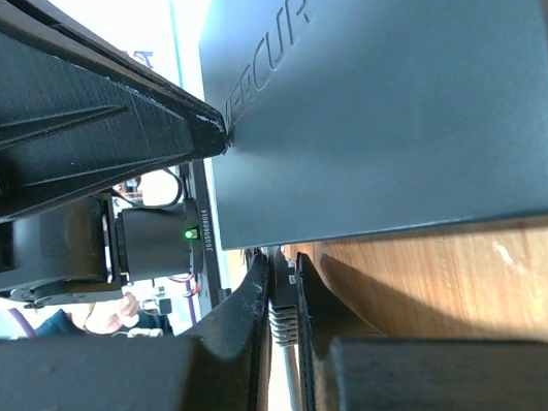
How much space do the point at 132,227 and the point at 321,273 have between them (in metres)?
0.22

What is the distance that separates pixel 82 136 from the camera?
13.0 cm

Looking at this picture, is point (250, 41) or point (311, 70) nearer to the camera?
point (311, 70)

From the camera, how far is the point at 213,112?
0.14 metres

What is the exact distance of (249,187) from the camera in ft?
0.43

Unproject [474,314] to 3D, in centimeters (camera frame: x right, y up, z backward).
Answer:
(4.1, -2.2, -7.9)

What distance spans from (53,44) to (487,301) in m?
0.13

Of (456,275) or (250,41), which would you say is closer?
(456,275)

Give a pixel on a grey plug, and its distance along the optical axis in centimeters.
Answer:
[283, 309], 11.9 centimeters

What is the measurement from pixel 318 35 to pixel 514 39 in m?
0.04

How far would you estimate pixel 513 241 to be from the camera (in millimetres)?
69

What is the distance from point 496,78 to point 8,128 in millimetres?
132

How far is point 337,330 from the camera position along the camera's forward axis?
76mm

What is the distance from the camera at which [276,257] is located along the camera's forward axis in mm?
134

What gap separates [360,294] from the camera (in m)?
0.12

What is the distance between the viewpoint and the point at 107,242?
314 millimetres

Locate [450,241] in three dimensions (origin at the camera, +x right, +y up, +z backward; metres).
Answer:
(0.037, -0.008, -0.083)

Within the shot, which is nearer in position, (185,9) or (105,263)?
(105,263)
